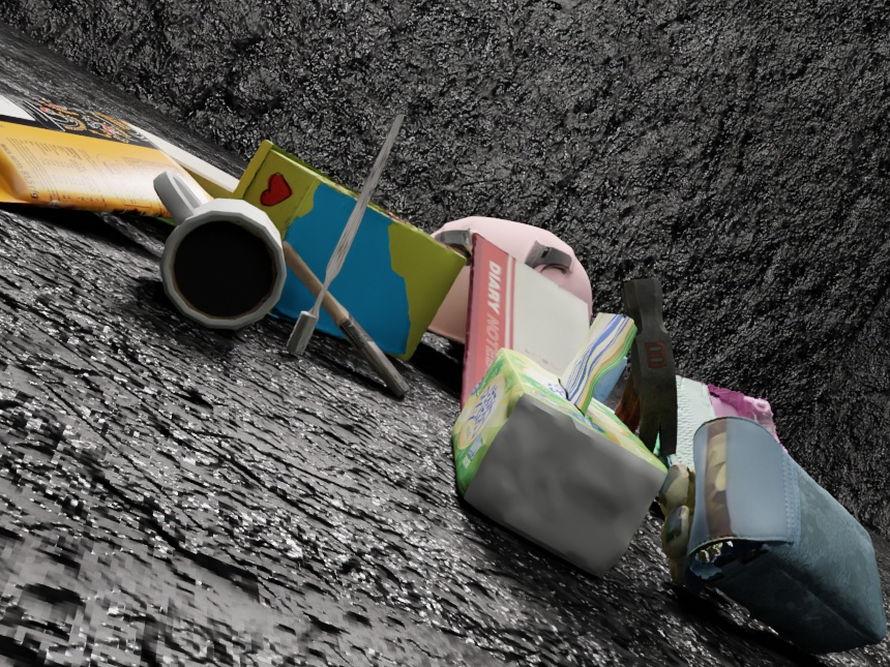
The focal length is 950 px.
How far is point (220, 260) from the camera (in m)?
0.59
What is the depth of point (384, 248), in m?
0.78
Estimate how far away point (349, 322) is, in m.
0.71
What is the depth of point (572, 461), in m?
0.57
